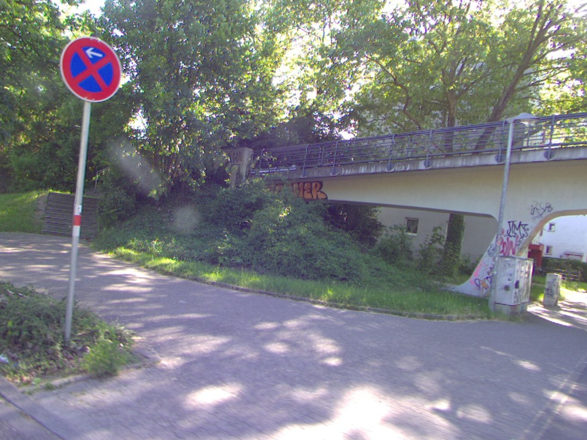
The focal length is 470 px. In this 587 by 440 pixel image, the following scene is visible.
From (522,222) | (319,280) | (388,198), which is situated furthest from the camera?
(388,198)

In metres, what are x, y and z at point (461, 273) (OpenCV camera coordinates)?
(8.03, 2.51, 23.77)

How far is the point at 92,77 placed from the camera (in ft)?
14.4

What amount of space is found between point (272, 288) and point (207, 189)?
9489 mm

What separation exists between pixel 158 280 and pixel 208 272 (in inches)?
60.2

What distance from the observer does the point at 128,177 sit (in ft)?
59.9

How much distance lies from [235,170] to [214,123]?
1782 mm

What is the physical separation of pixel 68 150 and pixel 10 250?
446 inches

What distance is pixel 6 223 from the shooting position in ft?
50.9

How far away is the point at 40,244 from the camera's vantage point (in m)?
12.8

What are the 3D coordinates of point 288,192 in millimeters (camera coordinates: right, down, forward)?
(-233, -939, 16886)

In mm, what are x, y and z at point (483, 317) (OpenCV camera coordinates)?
(4169, 2085, 10916)

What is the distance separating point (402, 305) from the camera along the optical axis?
1004 cm

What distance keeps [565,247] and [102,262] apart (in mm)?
62090

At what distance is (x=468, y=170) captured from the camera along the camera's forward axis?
1641cm

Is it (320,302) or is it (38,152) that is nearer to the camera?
(320,302)

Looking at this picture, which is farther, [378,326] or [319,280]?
[319,280]

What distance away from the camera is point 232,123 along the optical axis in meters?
16.2

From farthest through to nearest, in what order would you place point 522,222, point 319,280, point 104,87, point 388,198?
1. point 388,198
2. point 522,222
3. point 319,280
4. point 104,87

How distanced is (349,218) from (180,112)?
12.8m

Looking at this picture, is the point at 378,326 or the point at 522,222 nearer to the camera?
the point at 378,326

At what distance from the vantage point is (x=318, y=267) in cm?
1249

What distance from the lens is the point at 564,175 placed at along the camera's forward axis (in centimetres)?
1528
